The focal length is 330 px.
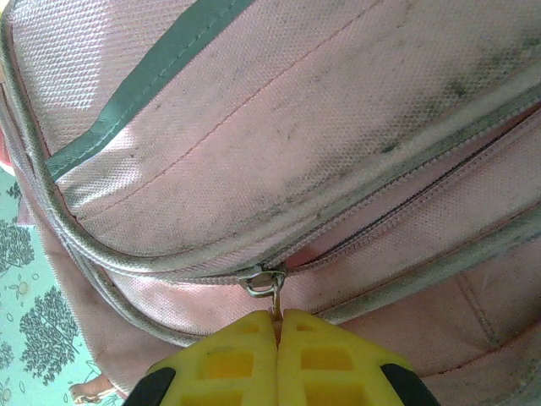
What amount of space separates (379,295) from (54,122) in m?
0.12

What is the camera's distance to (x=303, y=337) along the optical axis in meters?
0.07

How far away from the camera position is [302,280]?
10.0 centimetres

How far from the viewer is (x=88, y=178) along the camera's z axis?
101 mm

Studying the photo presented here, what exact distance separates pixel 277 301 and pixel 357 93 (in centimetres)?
5.9

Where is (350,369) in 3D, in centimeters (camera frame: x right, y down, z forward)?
(1.5, 3.3, 6.5)

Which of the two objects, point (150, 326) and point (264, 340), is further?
point (150, 326)

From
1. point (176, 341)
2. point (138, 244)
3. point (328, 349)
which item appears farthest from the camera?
point (176, 341)

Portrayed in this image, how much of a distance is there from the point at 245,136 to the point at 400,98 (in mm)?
40

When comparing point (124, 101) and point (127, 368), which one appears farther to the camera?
point (127, 368)

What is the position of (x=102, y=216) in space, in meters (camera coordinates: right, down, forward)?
(-0.052, 0.004, 0.100)

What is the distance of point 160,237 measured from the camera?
0.305 ft

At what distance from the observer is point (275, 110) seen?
3.42 inches

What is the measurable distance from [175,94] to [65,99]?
0.138ft

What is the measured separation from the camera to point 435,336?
0.10m

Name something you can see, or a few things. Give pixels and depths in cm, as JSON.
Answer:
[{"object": "zip track", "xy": [397, 211], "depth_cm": 8.9}, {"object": "slider", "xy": [260, 277], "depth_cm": 9.3}]

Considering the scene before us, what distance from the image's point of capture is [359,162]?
0.271ft

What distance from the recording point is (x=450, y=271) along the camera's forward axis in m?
0.09
